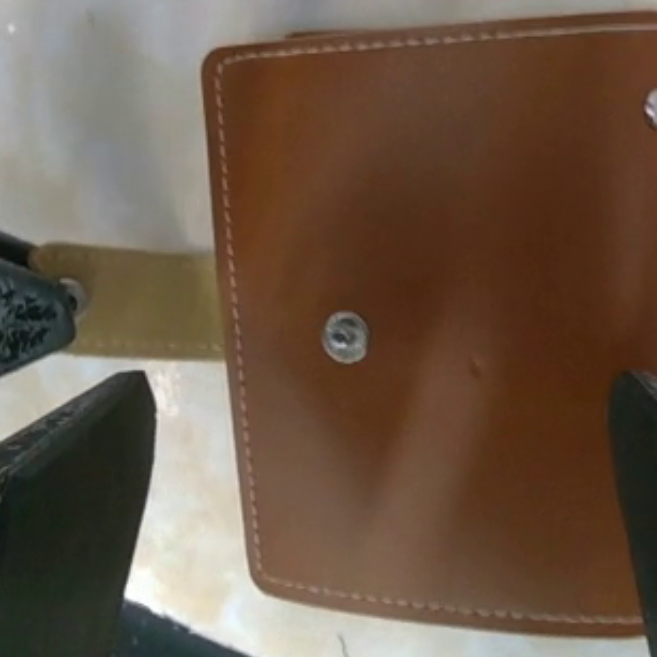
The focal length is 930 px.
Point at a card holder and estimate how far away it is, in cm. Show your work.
Location: (463, 302)
Edges: (354, 612), (360, 30)
Apparent size = sqrt((360 - 354)**2 + (612 - 30)**2) = 582 px
True size ~ 10.5 cm
Distance = focal length * true size / apparent size = 930 * 10.5 / 582 = 16.8 cm
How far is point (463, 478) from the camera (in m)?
0.162
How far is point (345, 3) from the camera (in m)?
0.170
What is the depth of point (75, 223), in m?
0.194
